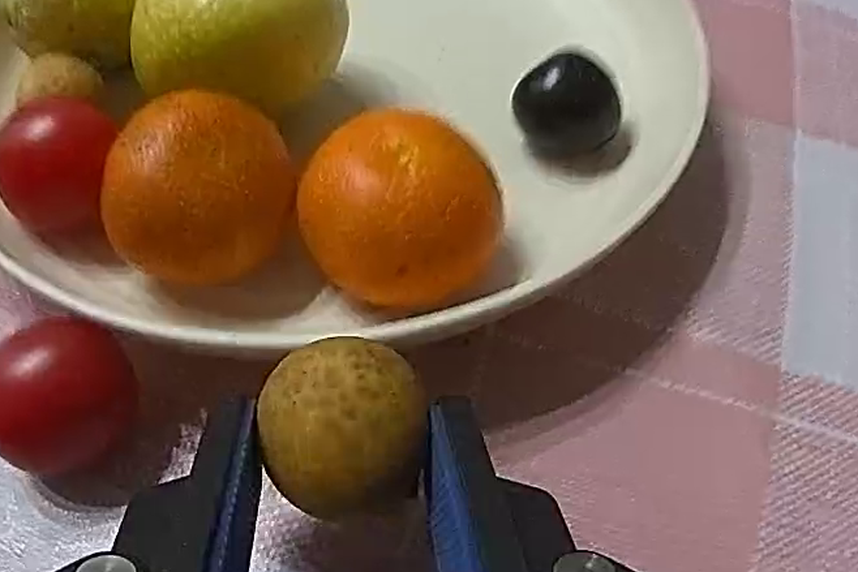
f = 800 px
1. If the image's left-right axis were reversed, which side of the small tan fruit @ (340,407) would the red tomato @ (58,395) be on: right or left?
Right.
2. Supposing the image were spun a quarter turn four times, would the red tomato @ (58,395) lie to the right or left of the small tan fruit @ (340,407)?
Left.
